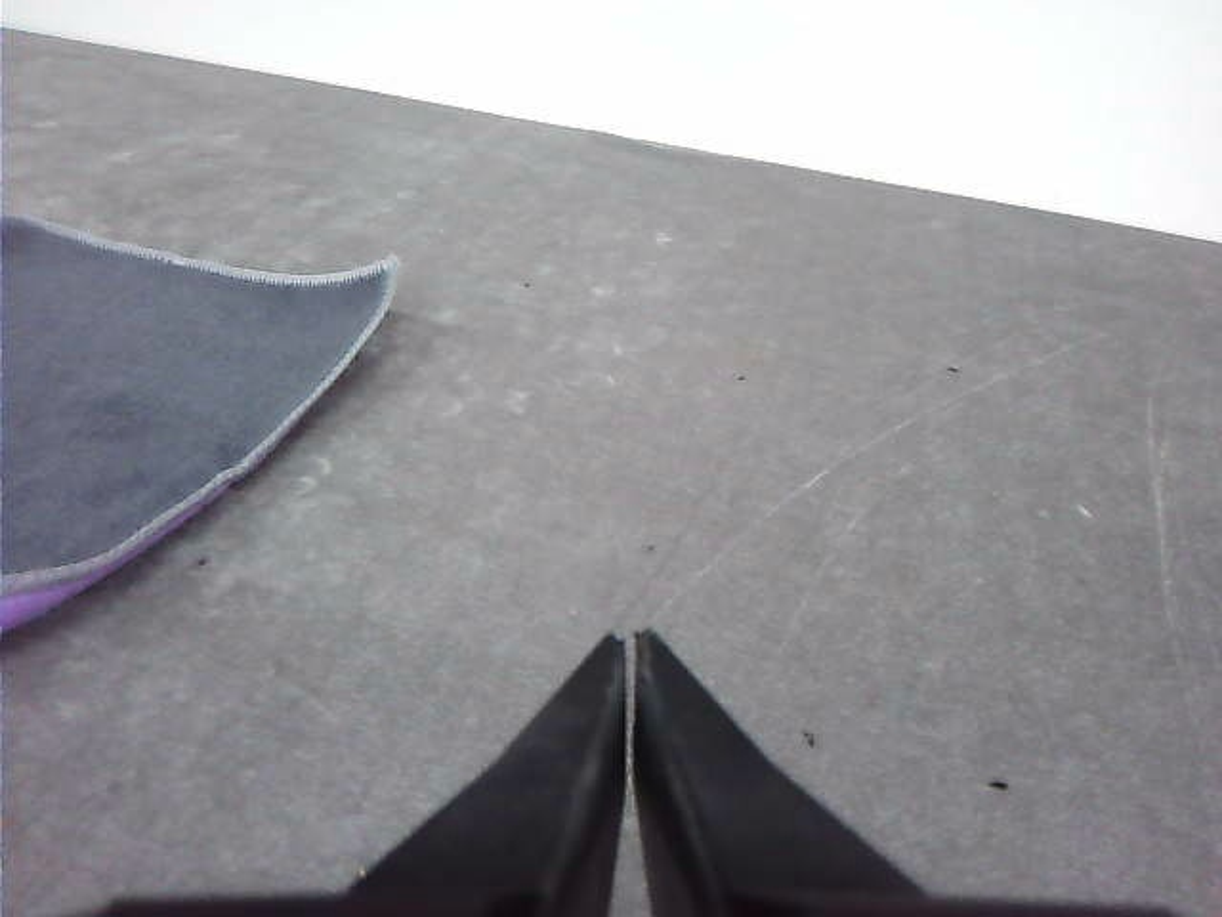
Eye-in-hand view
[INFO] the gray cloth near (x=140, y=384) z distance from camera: 13.8 inches
